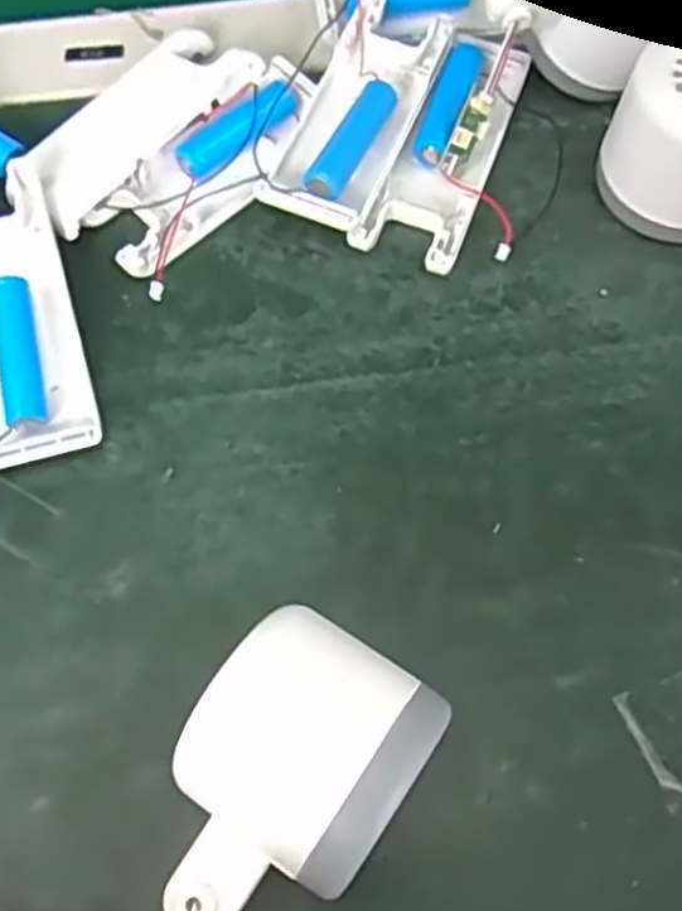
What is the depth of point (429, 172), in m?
0.324
